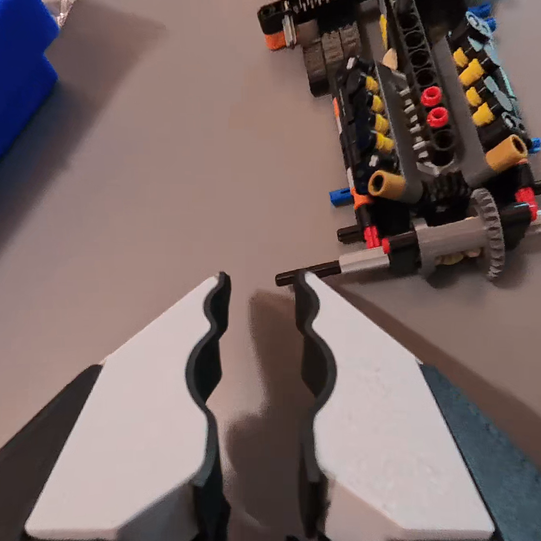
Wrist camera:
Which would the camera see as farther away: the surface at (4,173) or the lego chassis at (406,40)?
surface at (4,173)
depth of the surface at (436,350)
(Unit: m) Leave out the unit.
0.144
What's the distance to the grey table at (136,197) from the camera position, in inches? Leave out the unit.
7.8
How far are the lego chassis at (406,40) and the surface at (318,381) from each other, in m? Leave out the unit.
0.121
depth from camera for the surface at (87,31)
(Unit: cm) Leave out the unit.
24.9
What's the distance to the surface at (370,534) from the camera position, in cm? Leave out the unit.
6.1
